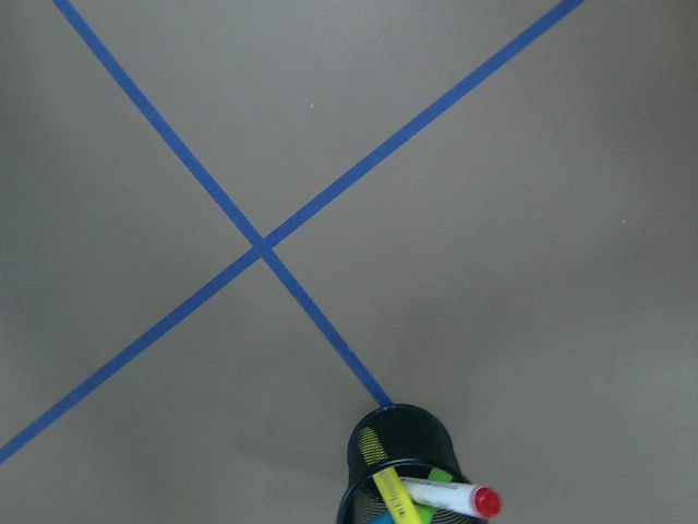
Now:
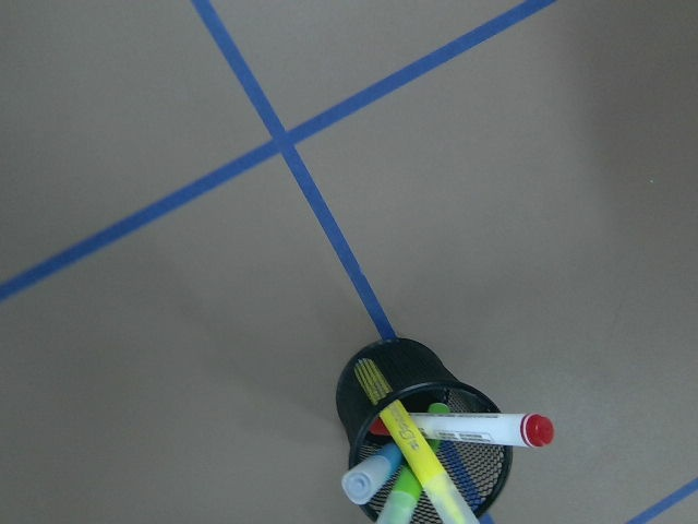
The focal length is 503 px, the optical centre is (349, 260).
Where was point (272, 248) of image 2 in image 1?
[268, 339]
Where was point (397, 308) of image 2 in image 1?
[389, 377]
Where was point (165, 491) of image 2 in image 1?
out of view
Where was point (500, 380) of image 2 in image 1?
[505, 433]
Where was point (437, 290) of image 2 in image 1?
[425, 356]
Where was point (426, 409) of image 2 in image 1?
[416, 474]
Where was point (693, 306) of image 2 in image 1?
out of view
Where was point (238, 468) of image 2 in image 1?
out of view
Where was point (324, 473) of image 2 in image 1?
out of view
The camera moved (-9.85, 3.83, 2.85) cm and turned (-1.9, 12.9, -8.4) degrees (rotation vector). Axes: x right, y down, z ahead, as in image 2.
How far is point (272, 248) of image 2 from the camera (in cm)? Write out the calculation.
Same point in image 1: (268, 339)
Lens distortion: small
With the camera's turn undone = (268, 339) rotated by (1.9, -12.9, 8.4) degrees = (136, 305)
Parallax in x = 136 − 272 = -136 px
Pixels from centre = 136 − 349 = -213 px
Depth = (focal length × move right − pixels from centre × move ahead) / parallax = (503 × (-9.85) − (-213) × 2.85) / (-136) = (-4954.55 − (-607.05)) / (-136) = -4347.5 / (-136) = 32.0 cm
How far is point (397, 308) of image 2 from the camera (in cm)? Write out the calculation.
Same point in image 1: (389, 377)
Lens distortion: small
With the camera's turn undone = (389, 377) rotated by (1.9, -12.9, 8.4) degrees = (259, 357)
Parallax in x = 259 − 397 = -138 px
Pixels from centre = 259 − 349 = -90 px
Depth = (focal length × move right − pixels from centre × move ahead) / parallax = (503 × (-9.85) − (-90) × 2.85) / (-138) = (-4954.55 − (-256.5)) / (-138) = -4698.05 / (-138) = 34.0 cm
